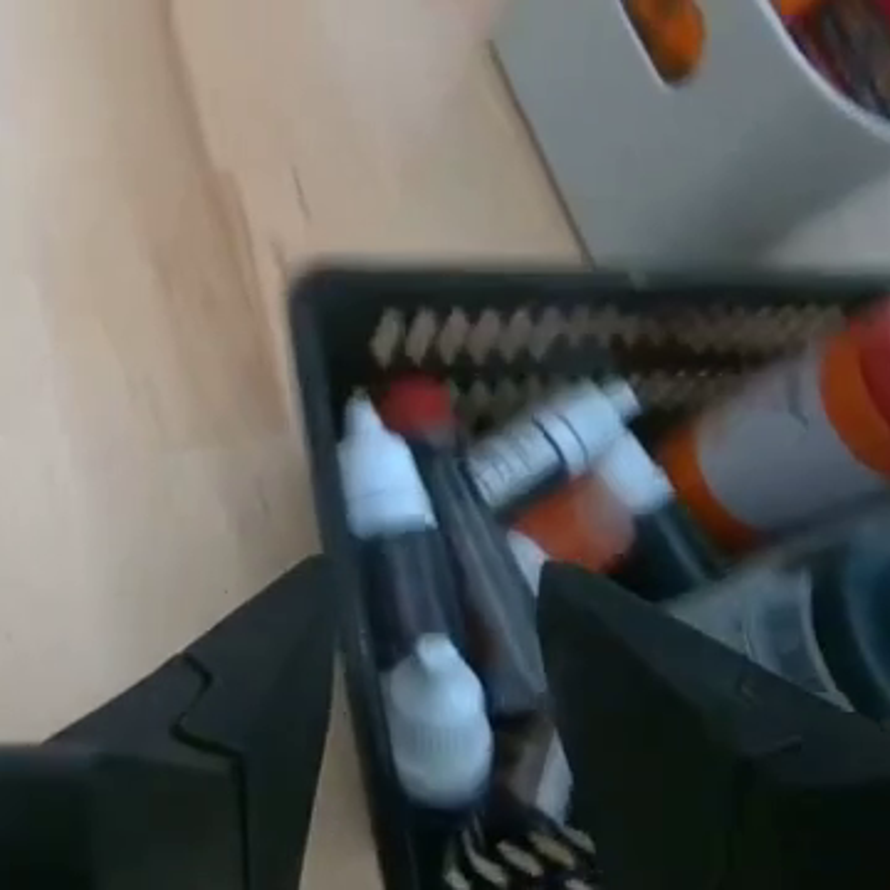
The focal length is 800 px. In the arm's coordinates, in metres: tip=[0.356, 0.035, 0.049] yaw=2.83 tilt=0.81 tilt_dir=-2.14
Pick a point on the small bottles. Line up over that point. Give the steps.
Small bottles: at (411, 594)
Going straight down, the gripper lands at: (400, 623)
Error right in the picture ≈ 0.003 m
Error up in the picture ≈ 0.005 m
Picture right, in the arm's axes = (cos(yaw), sin(yaw)) = (cos(2.83), sin(2.83)) = (-0.952, 0.307)
Picture up, in the arm's axes = (-sin(yaw), cos(yaw)) = (-0.307, -0.952)
Move = error right × picture right + error up × picture up = 0.003 × (-0.952, 0.307) + 0.005 × (-0.307, -0.952) = (-0.004, -0.004) m
Target = tip + move = (0.356, 0.035) + (-0.004, -0.004) = (0.352, 0.031) m
Distance to move = √((-0.004)² + (-0.004)²) = 0.006 m
Already lined up (within 0.02 m)? 0.006 < 0.02, so yes
